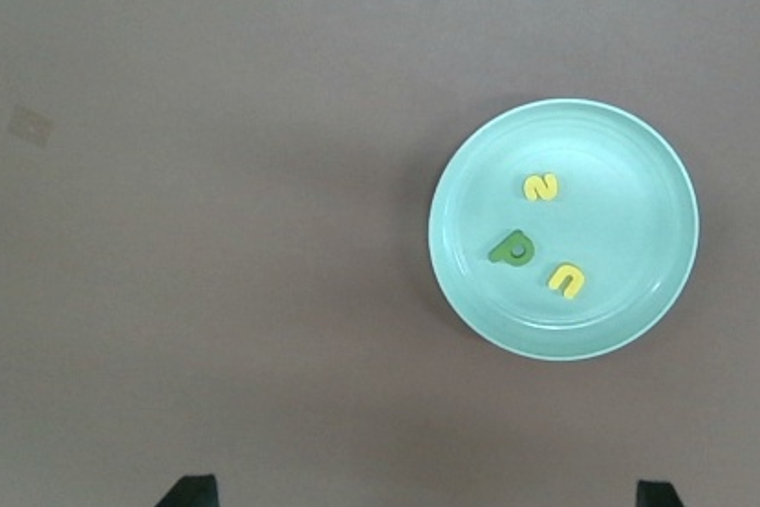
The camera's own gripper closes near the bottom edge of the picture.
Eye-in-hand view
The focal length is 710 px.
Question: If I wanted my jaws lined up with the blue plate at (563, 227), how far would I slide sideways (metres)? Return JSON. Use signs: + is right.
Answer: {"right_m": 0.077}

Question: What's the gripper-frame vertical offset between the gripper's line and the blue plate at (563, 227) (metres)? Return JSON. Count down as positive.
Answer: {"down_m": -0.026}

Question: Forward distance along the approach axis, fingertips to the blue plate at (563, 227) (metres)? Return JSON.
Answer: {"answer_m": 0.380}

